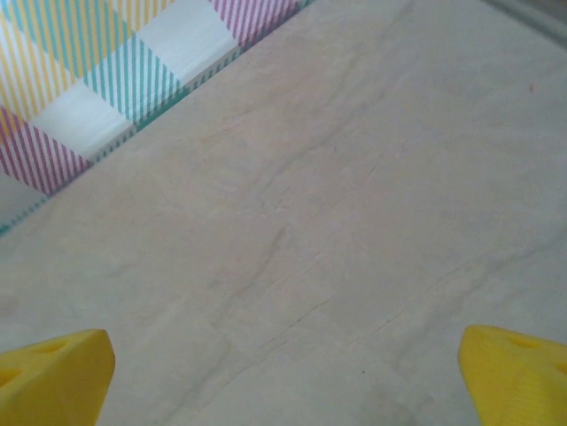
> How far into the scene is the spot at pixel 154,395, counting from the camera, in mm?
The depth is 268 mm.
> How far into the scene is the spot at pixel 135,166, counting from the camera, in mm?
Roughly 414 mm.
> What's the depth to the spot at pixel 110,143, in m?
Maybe 0.475 m.
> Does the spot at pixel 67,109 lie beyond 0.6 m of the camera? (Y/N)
N.
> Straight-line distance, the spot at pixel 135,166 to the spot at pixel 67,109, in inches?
Just about 4.5 in.
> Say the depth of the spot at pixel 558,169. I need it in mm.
Somewhere near 210 mm.
